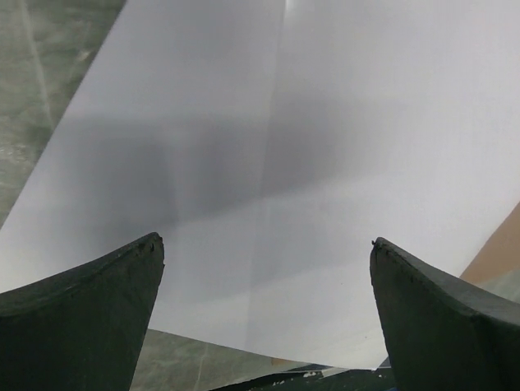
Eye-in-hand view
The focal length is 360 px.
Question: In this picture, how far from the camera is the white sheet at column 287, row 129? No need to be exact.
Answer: About 170 millimeters.

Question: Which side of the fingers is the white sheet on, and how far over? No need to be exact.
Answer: Right 9 millimeters.

